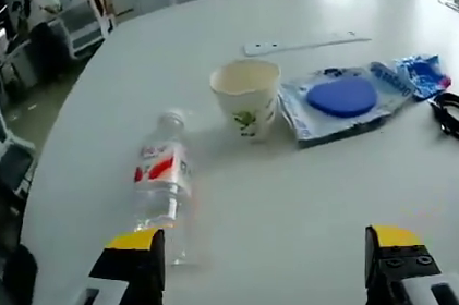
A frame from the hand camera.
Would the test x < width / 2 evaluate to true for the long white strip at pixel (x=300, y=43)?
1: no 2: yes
1
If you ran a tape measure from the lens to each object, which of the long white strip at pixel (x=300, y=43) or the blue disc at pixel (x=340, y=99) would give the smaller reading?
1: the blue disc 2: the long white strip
1
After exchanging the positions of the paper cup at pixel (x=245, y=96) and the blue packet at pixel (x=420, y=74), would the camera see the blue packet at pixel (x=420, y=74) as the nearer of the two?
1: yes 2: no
1
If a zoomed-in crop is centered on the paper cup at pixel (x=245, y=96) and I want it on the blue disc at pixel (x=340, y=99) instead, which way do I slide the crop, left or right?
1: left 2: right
2
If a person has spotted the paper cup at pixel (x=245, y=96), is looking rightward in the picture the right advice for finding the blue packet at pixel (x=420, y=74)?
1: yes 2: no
1
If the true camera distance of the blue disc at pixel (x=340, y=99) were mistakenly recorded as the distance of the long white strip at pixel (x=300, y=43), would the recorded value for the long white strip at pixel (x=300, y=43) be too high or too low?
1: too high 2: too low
2
